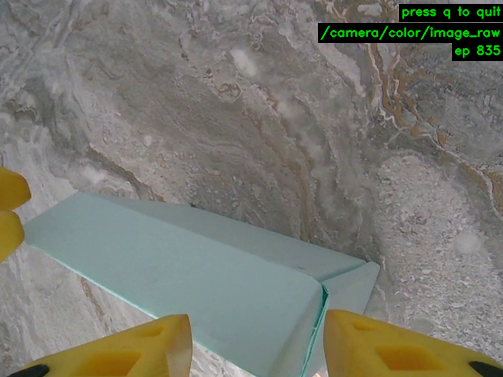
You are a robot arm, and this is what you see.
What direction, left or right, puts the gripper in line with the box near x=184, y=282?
Left, that's it.

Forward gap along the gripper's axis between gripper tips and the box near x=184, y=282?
Estimated 35 mm.

